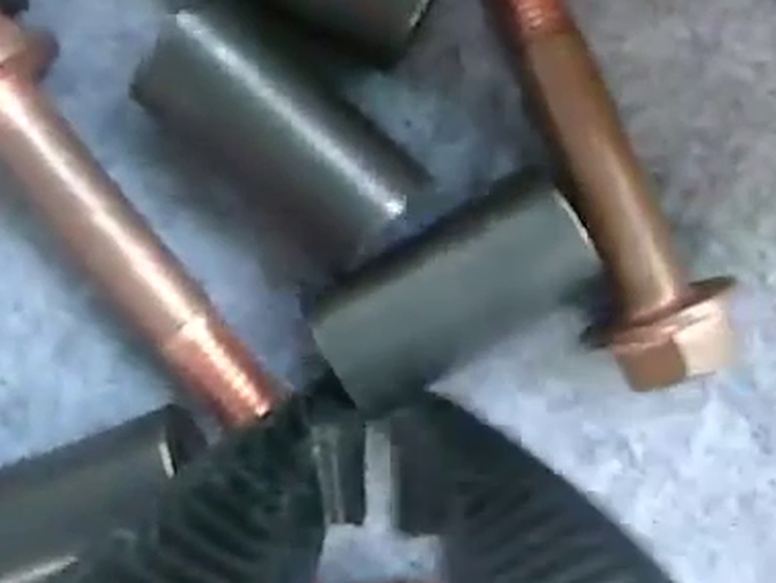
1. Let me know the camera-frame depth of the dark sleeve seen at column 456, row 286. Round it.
11 centimeters.
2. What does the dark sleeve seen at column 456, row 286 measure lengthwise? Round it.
3 centimeters.
